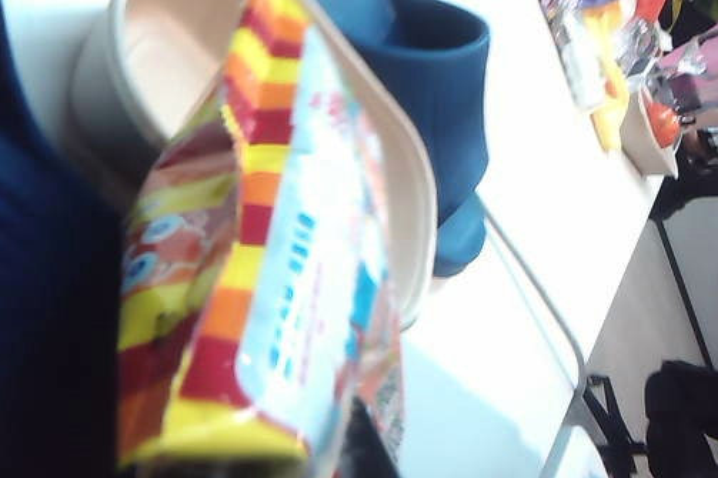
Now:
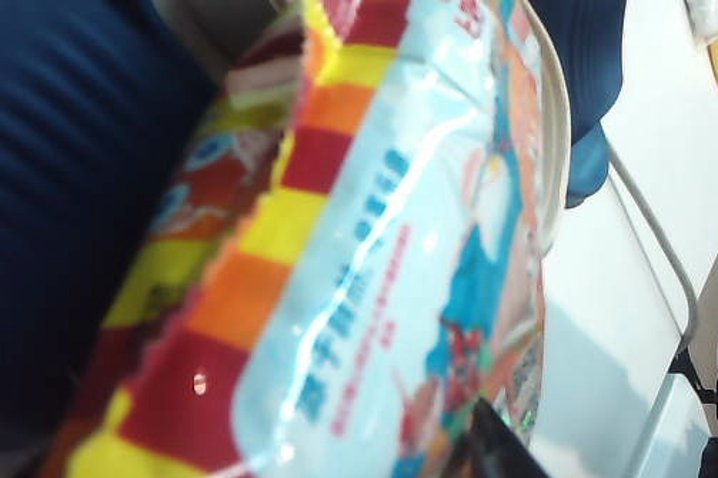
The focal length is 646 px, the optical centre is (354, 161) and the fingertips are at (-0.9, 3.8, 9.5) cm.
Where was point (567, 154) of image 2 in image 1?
[432, 229]
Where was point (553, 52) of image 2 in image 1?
[415, 142]
